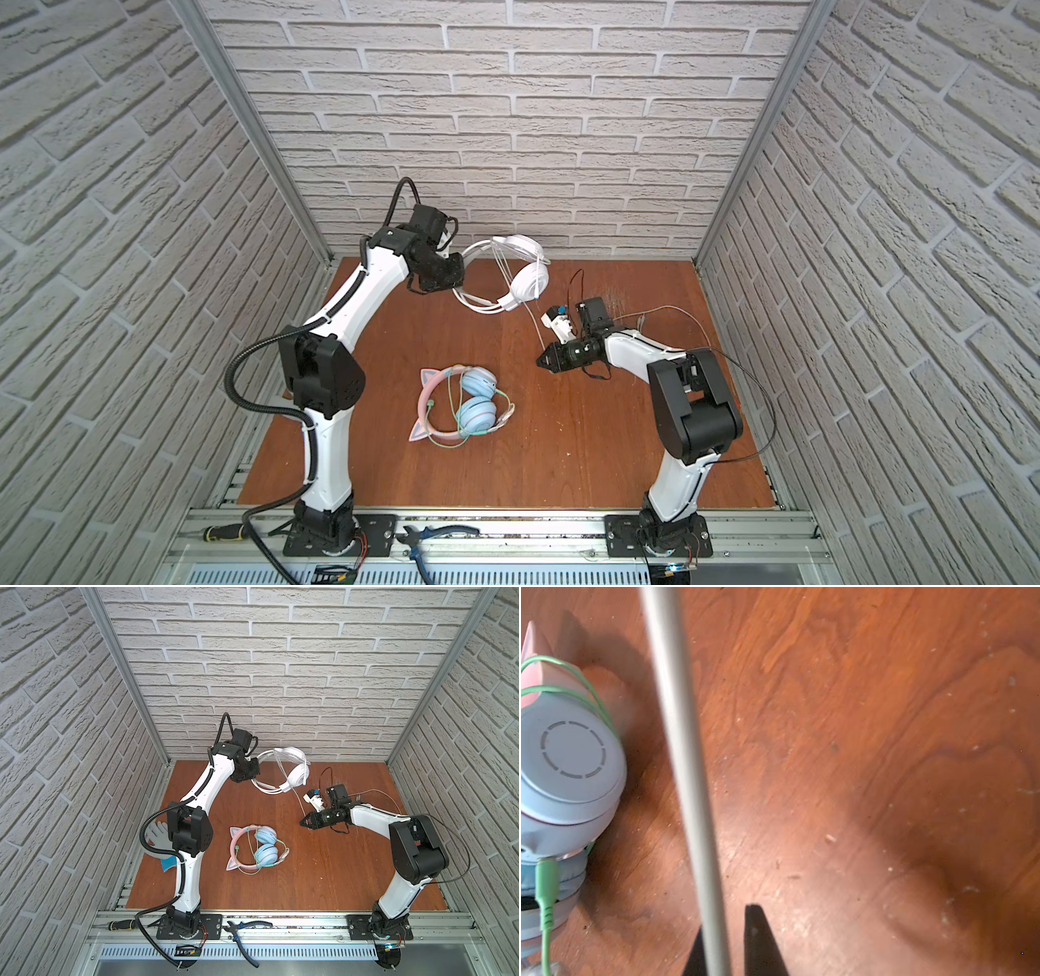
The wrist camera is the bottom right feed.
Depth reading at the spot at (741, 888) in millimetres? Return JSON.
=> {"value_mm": 169}
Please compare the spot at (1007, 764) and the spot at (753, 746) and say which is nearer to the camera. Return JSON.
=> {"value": "spot at (1007, 764)"}
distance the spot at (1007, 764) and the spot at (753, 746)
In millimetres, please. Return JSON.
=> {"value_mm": 100}
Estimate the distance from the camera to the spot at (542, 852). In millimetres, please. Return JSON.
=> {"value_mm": 151}
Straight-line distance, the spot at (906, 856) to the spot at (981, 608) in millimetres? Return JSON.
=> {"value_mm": 87}
